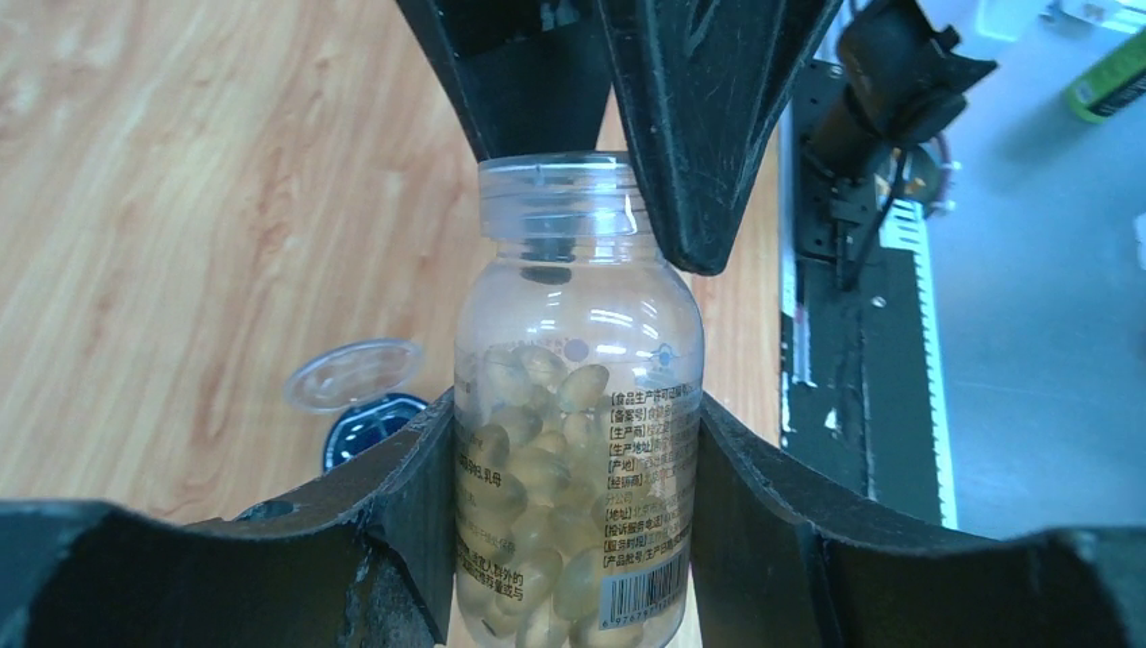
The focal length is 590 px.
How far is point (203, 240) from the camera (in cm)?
37.9
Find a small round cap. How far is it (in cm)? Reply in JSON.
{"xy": [368, 367], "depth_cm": 37.1}
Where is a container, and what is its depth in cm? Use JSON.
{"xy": [579, 344], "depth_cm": 9.9}
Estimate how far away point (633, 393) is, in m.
0.100
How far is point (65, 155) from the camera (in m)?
0.382
